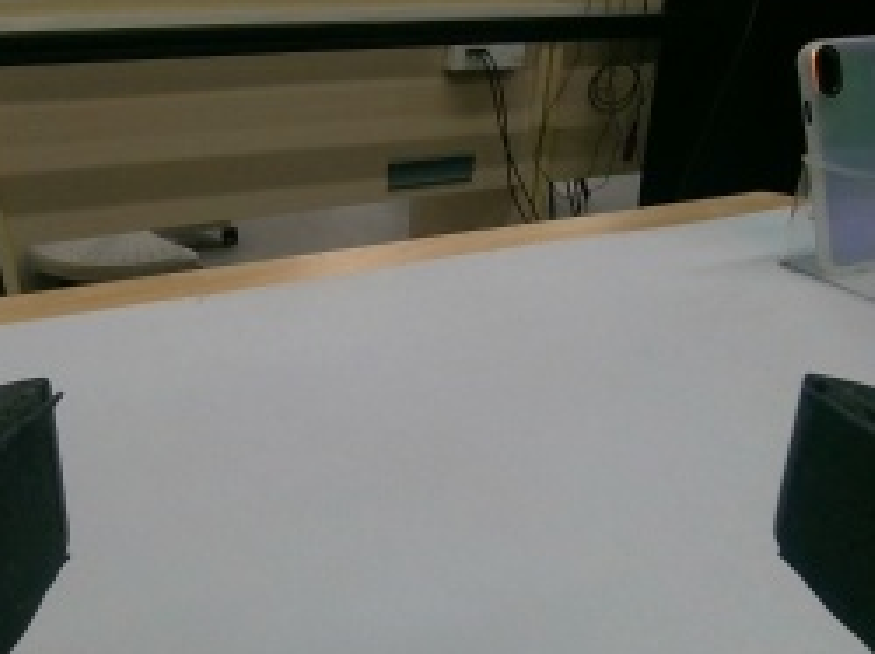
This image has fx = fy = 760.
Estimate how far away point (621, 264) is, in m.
0.52
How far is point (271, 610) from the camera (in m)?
0.24
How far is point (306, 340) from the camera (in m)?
0.41
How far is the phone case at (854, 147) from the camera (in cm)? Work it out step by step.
Physical span ≈ 14.8 cm
Endpoints: (844, 40), (867, 267)
Span in pixels = sqrt((867 - 844)^2 + (267 - 40)^2) = 228 px
Depth = focal length * physical span / span in pixels = 760 * 14.8 / 228 = 49.3 cm
